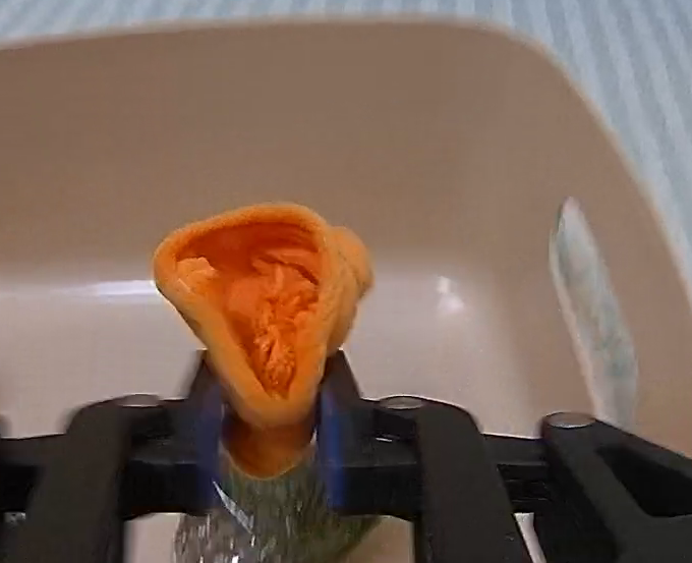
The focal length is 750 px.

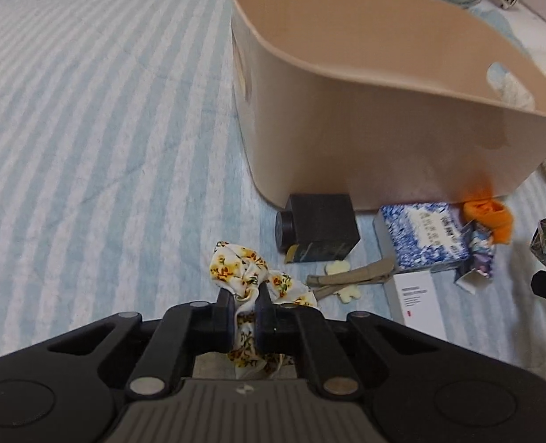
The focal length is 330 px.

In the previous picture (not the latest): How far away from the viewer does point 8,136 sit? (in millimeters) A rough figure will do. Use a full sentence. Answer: Seen from the camera, point 8,136 lies at a depth of 274 mm.
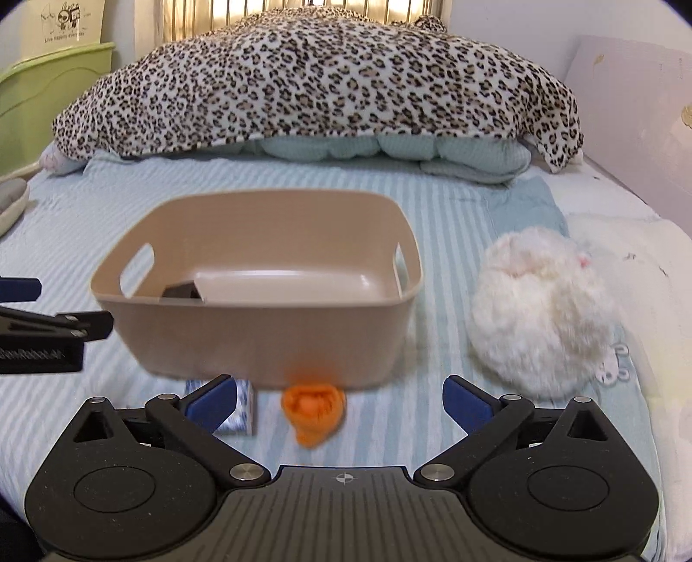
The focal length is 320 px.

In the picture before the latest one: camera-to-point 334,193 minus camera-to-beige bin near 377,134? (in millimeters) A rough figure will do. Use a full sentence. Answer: From the viewpoint, point 334,193 is farther than the beige bin near 377,134 by approximately 45 mm.
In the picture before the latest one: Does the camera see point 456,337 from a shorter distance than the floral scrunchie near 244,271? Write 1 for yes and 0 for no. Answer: 0
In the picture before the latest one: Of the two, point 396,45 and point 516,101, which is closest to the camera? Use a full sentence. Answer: From the camera's viewpoint, the closer of point 396,45 and point 516,101 is point 516,101.
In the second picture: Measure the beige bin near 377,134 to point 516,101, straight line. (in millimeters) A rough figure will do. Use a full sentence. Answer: The distance of the beige bin near 377,134 from point 516,101 is about 270 mm.
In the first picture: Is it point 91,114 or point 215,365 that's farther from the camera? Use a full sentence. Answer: Between point 215,365 and point 91,114, the one that lies farther from the camera is point 91,114.
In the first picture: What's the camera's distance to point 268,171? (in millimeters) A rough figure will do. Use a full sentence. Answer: The distance from the camera to point 268,171 is 292 mm.
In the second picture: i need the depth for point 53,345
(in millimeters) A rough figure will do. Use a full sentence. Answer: The camera is separated from point 53,345 by 68 mm.
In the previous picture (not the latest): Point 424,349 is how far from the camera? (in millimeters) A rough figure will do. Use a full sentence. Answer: The distance between the lens and point 424,349 is 77 mm.
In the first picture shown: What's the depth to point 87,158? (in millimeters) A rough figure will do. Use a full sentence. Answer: The camera depth at point 87,158 is 284 mm.
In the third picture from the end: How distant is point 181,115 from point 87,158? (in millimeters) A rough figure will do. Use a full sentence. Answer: The distance separating point 87,158 and point 181,115 is roughly 43 mm.
